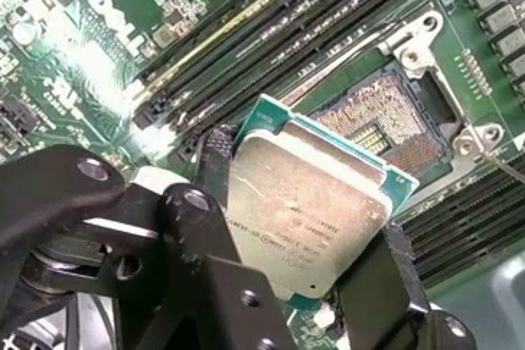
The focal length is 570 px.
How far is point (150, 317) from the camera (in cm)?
11.2
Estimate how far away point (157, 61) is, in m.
0.227
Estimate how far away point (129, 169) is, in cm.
25.3
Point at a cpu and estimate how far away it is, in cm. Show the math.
Pixel: (310, 221)
Edges: (229, 168), (365, 247)
Apparent span = √((365 - 229)² + (247 - 168)²) = 157 px
True span ≈ 4.2 cm
Distance = focal length × true span / apparent span = 570 × 4.2 / 157 = 15.2 cm
